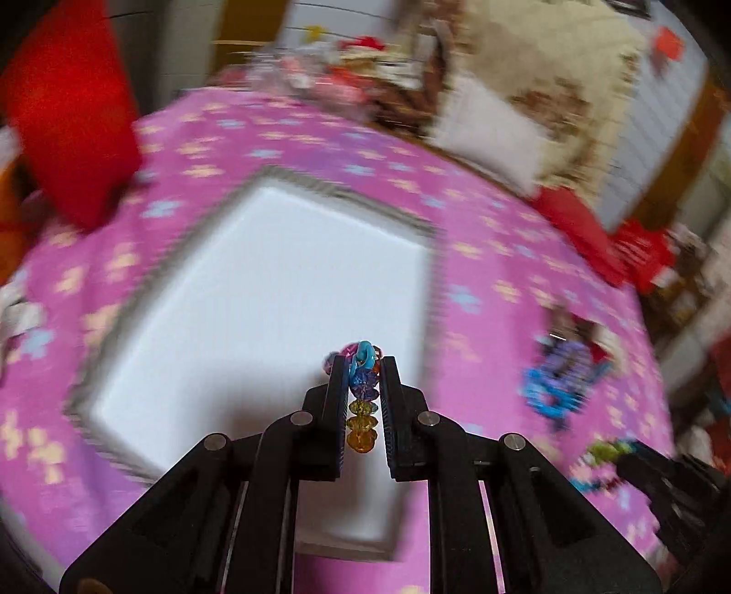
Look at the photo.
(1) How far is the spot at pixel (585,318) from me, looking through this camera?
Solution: About 40.8cm.
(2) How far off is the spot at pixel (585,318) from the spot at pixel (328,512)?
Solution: About 53.0cm.
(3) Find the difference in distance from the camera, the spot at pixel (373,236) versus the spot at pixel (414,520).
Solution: About 16.6cm.
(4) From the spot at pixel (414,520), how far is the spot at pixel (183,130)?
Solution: About 60.4cm.
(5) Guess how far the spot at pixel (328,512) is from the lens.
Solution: About 14.5cm.
